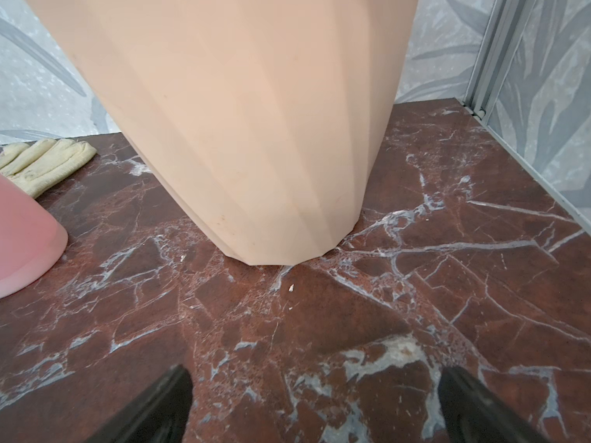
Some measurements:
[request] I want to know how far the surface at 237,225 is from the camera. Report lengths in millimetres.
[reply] The depth is 171 millimetres.
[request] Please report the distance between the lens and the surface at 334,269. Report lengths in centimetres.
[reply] Maybe 21.0 centimetres.
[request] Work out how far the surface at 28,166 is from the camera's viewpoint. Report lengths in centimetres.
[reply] Close to 36.5 centimetres.
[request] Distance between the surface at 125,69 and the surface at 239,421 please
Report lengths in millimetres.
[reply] My estimate is 170 millimetres.
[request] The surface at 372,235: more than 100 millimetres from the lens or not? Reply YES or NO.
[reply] YES
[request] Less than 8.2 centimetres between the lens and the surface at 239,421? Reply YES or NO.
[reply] NO
